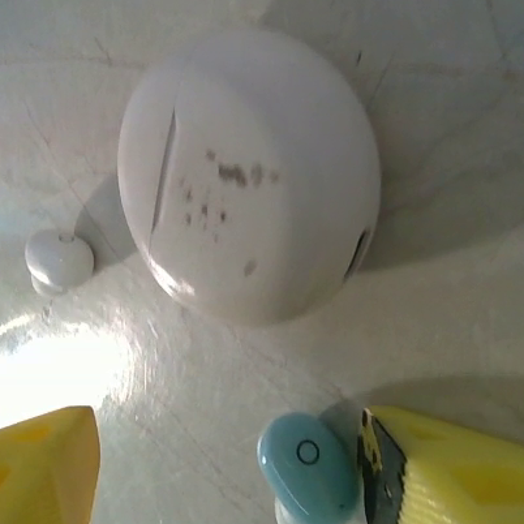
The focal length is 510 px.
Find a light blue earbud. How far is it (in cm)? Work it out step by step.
Location: (310, 467)
Edges: (272, 490), (346, 454)
Size in pixels = sqrt((346 - 272)^2 + (490 - 454)^2) = 82 px
Actual size ≈ 1.5 cm
Distance from the camera = focal length * actual size / size in pixels = 510 * 1.5 / 82 = 9.3 cm
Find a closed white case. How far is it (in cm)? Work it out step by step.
Location: (249, 174)
Edges: (214, 37), (284, 317)
Size in pixels = sqrt((284 - 214)^2 + (317 - 37)^2) = 289 px
Actual size ≈ 4.4 cm
Distance from the camera = focal length * actual size / size in pixels = 510 * 4.4 / 289 = 7.8 cm
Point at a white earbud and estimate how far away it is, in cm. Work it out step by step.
Location: (59, 258)
Edges: (27, 269), (91, 249)
Size in pixels = sqrt((91 - 27)^2 + (269 - 249)^2) = 67 px
Actual size ≈ 1.9 cm
Distance from the camera = focal length * actual size / size in pixels = 510 * 1.9 / 67 = 14.5 cm
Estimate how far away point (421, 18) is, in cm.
7.1
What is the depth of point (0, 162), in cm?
17.3
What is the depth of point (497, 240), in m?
0.071
